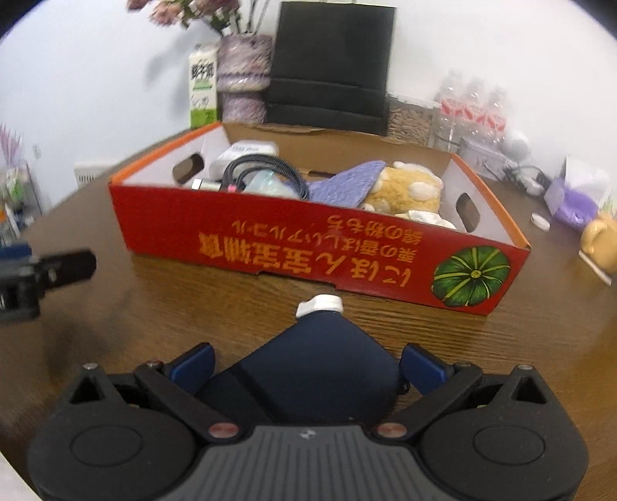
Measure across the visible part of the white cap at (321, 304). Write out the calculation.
True size ≈ 3.0 cm
Edges: (297, 308), (342, 302)
Apparent size = sqrt((342 - 297)^2 + (308 - 302)^2) = 45 px
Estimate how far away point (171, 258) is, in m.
0.22
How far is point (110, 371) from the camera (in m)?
0.14
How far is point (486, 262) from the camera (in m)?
0.17
